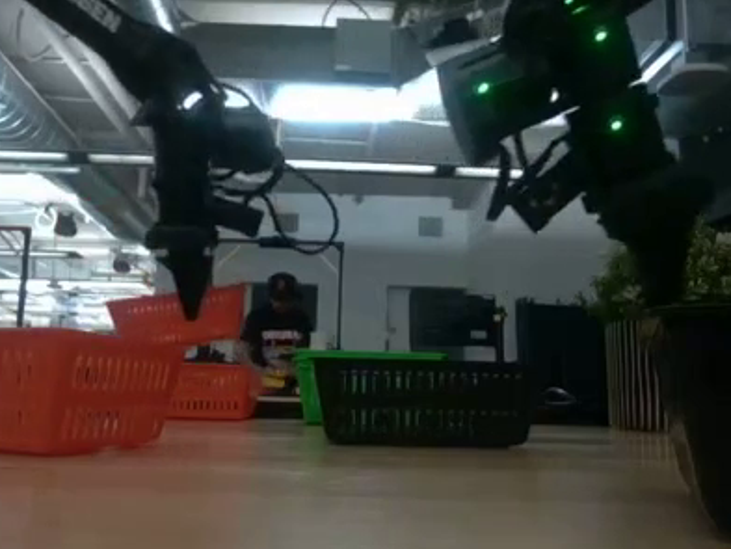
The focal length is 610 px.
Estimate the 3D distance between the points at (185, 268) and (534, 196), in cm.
36.9
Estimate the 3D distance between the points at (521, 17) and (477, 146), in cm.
8.5
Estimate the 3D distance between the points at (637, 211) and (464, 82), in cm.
14.2
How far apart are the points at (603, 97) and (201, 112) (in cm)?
40.1
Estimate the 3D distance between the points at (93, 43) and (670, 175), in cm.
51.8
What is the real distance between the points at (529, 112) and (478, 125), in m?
0.036
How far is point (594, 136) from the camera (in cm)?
41.9
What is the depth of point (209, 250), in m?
0.566
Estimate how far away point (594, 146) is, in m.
0.422
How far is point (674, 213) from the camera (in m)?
0.358
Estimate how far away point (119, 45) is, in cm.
57.6
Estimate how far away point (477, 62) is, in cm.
42.2
